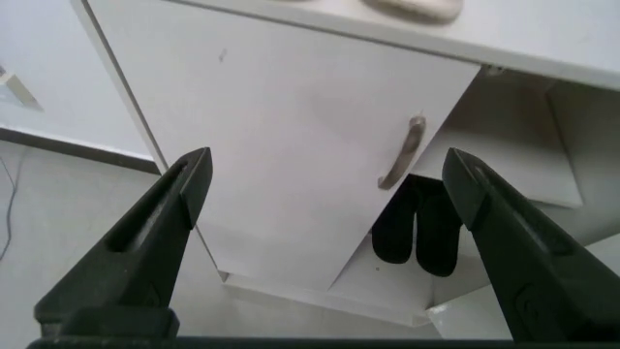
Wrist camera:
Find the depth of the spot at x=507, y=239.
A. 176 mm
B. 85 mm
B.
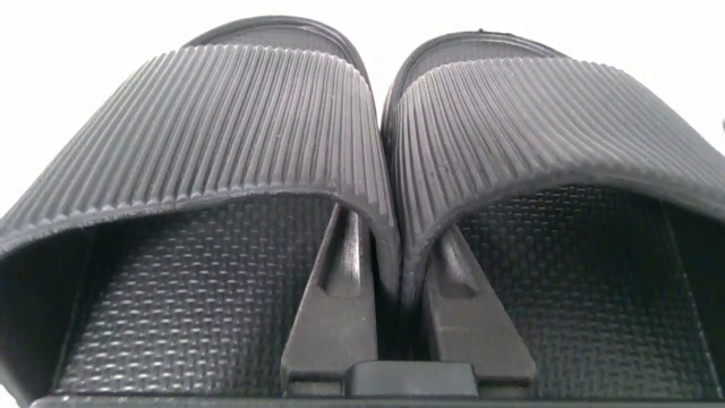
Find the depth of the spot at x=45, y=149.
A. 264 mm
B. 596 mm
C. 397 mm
A.
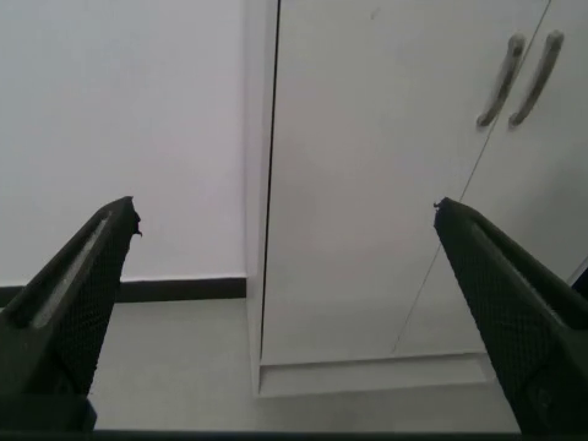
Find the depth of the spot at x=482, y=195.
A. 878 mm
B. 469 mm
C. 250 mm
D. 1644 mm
B.
